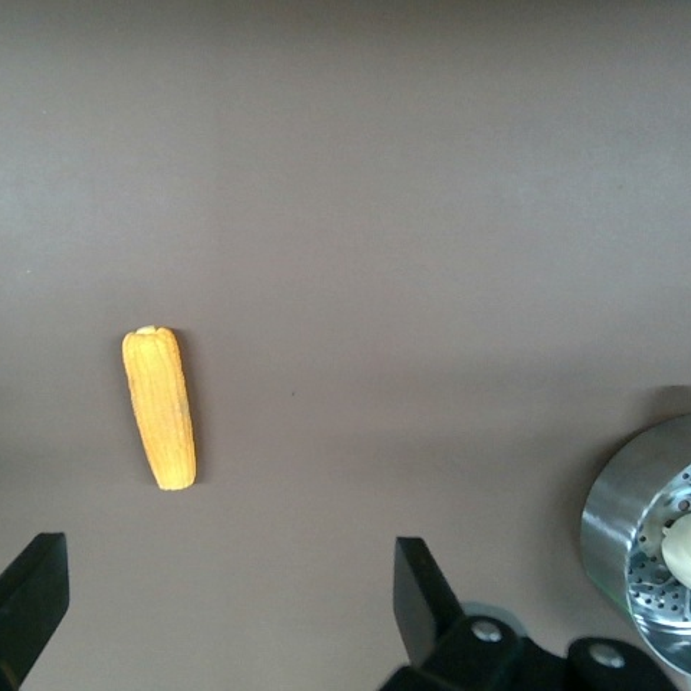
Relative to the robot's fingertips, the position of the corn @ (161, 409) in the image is higher.
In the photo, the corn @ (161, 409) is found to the left of the gripper.
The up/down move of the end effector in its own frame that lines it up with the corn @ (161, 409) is 34 mm down.
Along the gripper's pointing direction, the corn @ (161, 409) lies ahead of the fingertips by 334 mm.
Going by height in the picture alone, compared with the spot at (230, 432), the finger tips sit lower.
